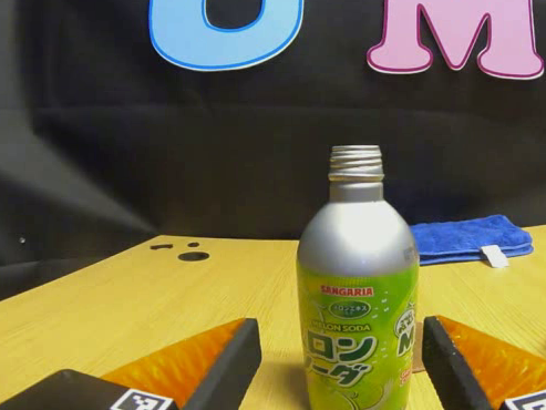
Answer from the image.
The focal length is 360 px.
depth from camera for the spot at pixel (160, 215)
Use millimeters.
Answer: 659 millimeters
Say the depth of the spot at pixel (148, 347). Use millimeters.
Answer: 293 millimeters
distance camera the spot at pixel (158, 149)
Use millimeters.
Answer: 616 millimeters
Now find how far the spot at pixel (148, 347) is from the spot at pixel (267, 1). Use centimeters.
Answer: 58.2 centimeters
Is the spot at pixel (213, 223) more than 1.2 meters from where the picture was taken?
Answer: no
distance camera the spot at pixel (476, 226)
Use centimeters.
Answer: 55.8 centimeters
